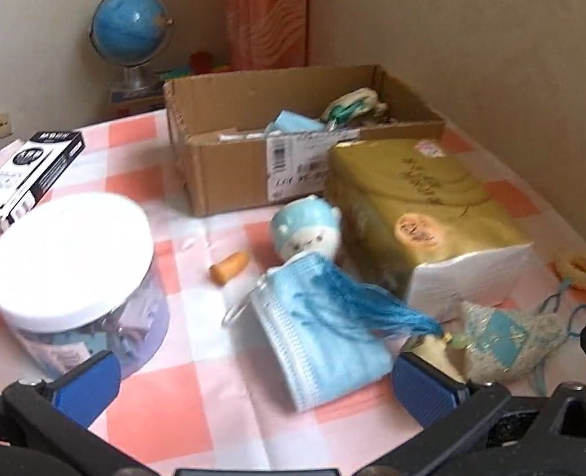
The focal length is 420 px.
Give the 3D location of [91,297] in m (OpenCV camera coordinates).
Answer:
(-0.093, 0.027, 0.176)

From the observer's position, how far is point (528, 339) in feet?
0.73

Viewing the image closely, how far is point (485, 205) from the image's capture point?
0.26 m

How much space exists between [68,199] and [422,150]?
0.25m

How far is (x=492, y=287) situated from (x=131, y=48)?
1005 millimetres

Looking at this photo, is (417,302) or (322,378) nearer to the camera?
(322,378)

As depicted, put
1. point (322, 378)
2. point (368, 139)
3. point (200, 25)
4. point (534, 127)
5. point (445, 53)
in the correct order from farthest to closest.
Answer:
point (200, 25) → point (445, 53) → point (534, 127) → point (368, 139) → point (322, 378)

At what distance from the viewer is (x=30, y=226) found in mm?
211

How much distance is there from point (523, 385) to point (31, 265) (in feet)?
0.96

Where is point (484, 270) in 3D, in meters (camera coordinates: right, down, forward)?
(0.115, 0.018, 0.232)

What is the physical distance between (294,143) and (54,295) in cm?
20.0

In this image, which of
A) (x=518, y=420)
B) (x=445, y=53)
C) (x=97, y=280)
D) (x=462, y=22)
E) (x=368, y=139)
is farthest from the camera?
(x=445, y=53)

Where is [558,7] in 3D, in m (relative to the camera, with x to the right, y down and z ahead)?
(0.261, -0.224, 0.299)

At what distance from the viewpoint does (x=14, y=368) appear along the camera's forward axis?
0.705 feet

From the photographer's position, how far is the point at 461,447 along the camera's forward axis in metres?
0.07

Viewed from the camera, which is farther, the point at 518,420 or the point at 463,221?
the point at 463,221

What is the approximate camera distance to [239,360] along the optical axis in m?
0.23

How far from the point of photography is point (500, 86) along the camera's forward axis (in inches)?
16.17

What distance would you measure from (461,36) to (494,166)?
173 millimetres

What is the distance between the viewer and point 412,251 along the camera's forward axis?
22.1 centimetres

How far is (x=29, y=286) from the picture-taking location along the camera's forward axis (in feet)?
0.58

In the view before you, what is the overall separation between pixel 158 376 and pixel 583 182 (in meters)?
0.40

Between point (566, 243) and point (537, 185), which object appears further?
point (537, 185)
